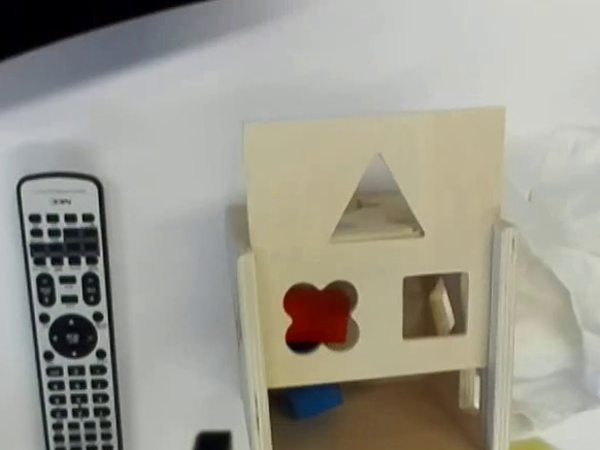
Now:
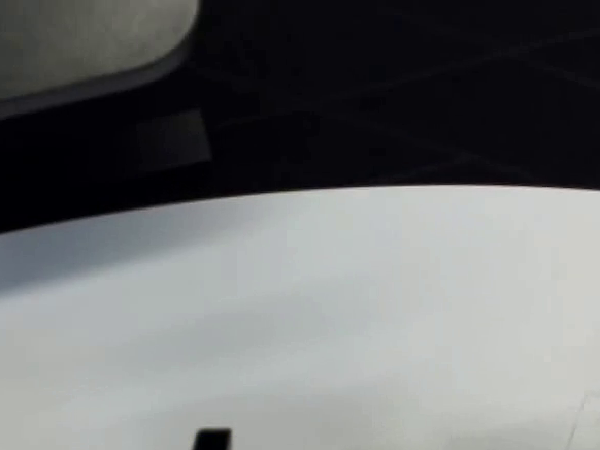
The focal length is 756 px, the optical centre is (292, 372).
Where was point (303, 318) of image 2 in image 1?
[343, 81]
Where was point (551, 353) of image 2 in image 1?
[529, 101]
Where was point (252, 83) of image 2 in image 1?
out of view
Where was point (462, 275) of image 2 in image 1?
[462, 40]
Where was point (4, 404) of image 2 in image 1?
[129, 157]
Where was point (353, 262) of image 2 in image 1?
[379, 34]
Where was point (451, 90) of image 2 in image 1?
out of view
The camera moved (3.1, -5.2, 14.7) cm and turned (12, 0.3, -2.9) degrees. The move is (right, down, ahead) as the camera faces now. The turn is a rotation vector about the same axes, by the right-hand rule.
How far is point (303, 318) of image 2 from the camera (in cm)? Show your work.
Same point in image 1: (343, 81)
Lens distortion: small
With the camera's turn undone = (343, 81) rotated by (-12, -0.3, 2.9) degrees = (346, 254)
Disparity in y = 254 - 318 = -64 px
Pixels from centre = 254 - 372 = -118 px
Depth = (focal length · move down - pixels from centre · move ahead) / disparity = (756 · (-5.2) - (-118) · 14.7) / (-64) = (-3931.2 - (-1734.6)) / (-64) = -2196.6 / (-64) = 34.3 cm
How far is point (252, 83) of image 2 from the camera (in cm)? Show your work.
Same point in image 1: out of view, so can't triangulate
Estimated depth ≈ 109.0 cm
